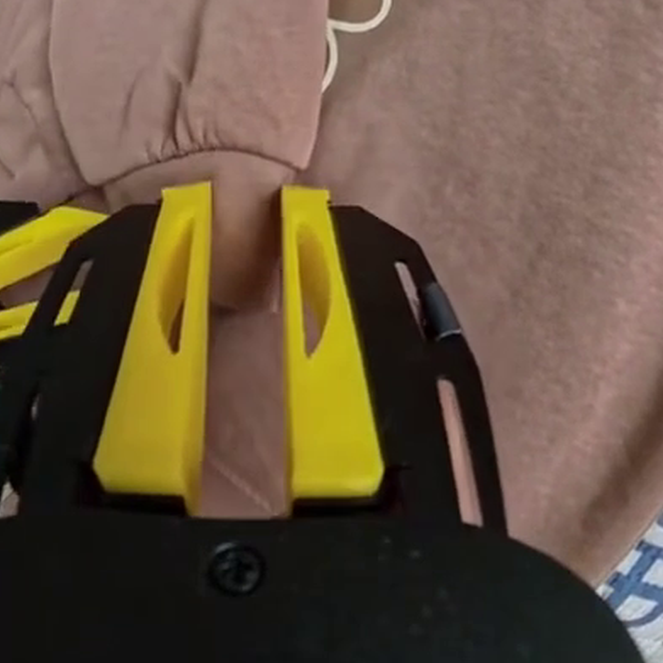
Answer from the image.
Q: How far is pixel 267,477 from me, looking through this camera?
A: Around 28 cm.
Q: How far is pixel 231,482 from me, looking through this camera?
A: Around 29 cm.
Q: How far is pixel 368,48 from me, looking through this camera?
A: Around 20 cm.
